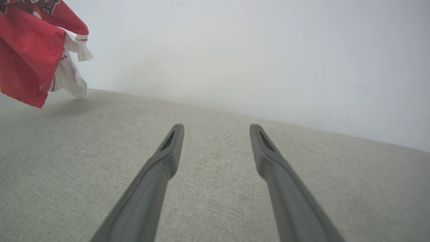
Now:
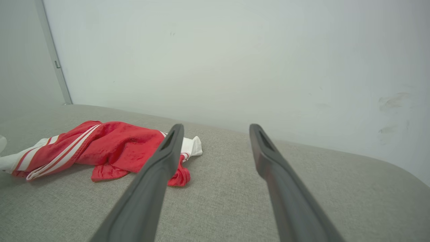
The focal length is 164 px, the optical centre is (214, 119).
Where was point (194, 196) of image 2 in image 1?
[204, 200]
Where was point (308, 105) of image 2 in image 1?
[343, 86]
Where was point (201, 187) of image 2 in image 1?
[213, 187]
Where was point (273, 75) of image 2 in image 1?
[301, 50]
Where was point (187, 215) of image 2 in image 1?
[194, 227]
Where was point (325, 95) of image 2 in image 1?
[366, 74]
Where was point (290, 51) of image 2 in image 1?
[324, 18]
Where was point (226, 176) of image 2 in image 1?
[245, 173]
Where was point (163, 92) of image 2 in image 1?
[172, 74]
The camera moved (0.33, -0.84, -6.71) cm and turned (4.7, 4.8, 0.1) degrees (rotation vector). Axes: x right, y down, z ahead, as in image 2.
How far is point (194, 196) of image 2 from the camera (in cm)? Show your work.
In image 1: (204, 200)
Lens distortion: small
Without the rotation = (204, 200) rotated by (-4.7, -4.8, -0.1) degrees = (189, 218)
Shift in y = 218 - 196 = 22 px
Pixels from centre = 218 - 119 = 99 px
Depth = (focal length × move down - pixels from centre × move ahead) / shift = (164 × (-0.84) - 99 × (-6.71)) / 22 = (-137.76 - (-664.29)) / 22 = 526.53 / 22 = 23.9 cm
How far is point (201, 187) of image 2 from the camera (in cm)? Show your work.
In image 1: (213, 187)
Lens distortion: small
Without the rotation = (213, 187) rotated by (-4.7, -4.8, -0.1) degrees = (199, 204)
Shift in y = 204 - 187 = 17 px
Pixels from centre = 204 - 119 = 85 px
Depth = (focal length × move down - pixels from centre × move ahead) / shift = (164 × (-0.84) - 85 × (-6.71)) / 17 = (-137.76 - (-570.35)) / 17 = 432.59 / 17 = 25.4 cm
